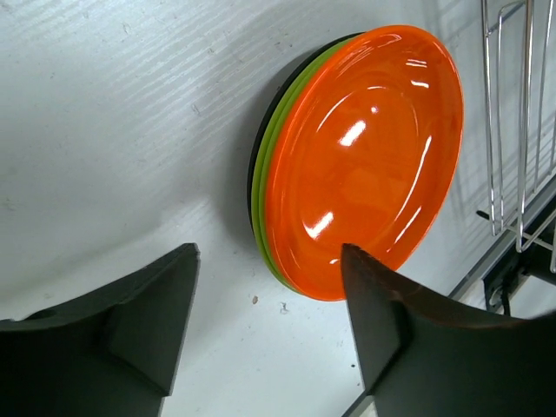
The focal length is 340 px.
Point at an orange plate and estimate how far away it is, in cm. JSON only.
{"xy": [364, 156], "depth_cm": 20.2}
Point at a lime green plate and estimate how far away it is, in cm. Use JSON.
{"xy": [260, 207], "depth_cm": 15.4}
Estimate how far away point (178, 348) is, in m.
0.12
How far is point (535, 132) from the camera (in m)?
0.35
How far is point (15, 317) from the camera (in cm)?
14.1
